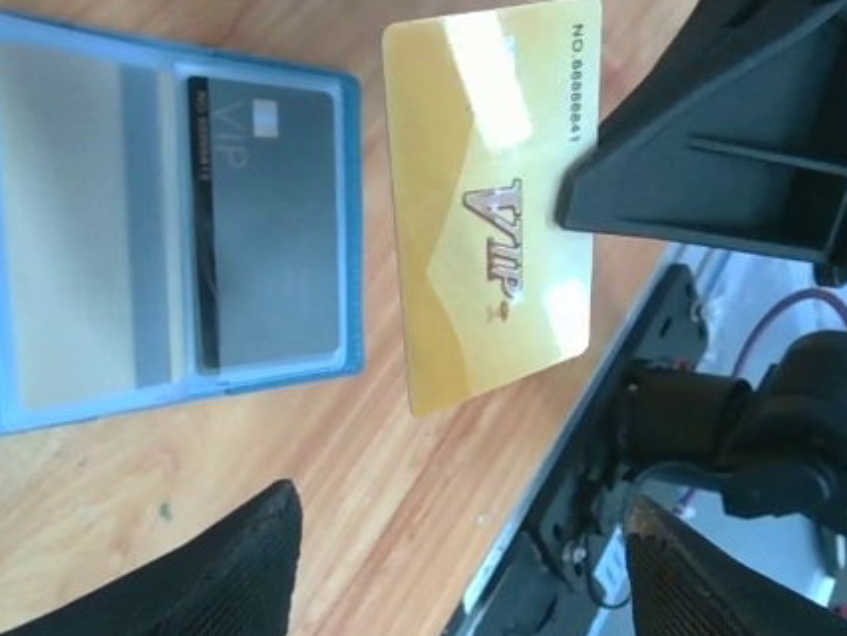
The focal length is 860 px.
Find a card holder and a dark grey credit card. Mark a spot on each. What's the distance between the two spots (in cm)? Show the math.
Card holder: pixel (70, 269), depth ≈ 21.2 cm
Dark grey credit card: pixel (263, 128), depth ≈ 26.4 cm
Offset in the image plane ≈ 6.2 cm
Depth offset = 26.4 − 21.2 = 5.2 cm
Total distance = √(offset in the image plane² + depth offset²) = √(6.2² + 5.2²) = 8.1 cm
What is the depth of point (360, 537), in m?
0.33
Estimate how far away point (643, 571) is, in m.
0.13
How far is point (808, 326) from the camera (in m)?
0.70
